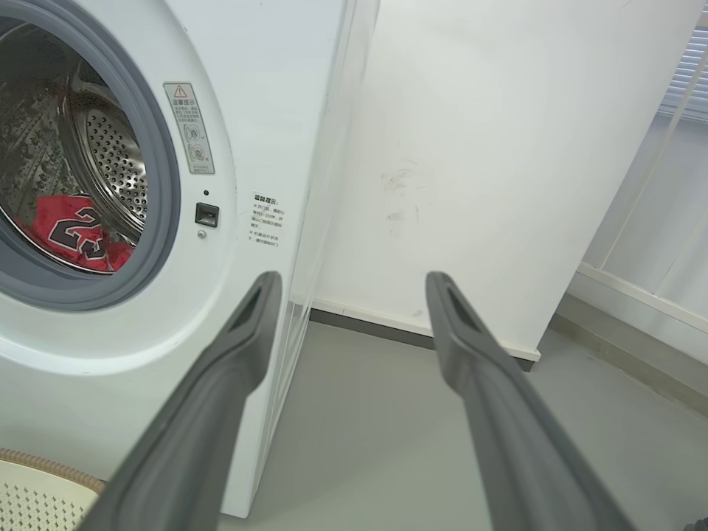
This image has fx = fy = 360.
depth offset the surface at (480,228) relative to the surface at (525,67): 5.9 in
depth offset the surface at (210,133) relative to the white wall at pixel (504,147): -21.7 in
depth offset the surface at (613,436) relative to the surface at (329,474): 11.5 in
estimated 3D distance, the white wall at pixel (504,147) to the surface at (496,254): 10.9 in
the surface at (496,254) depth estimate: 38.8 in
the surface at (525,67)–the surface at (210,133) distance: 30.6 in
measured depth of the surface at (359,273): 40.6 in
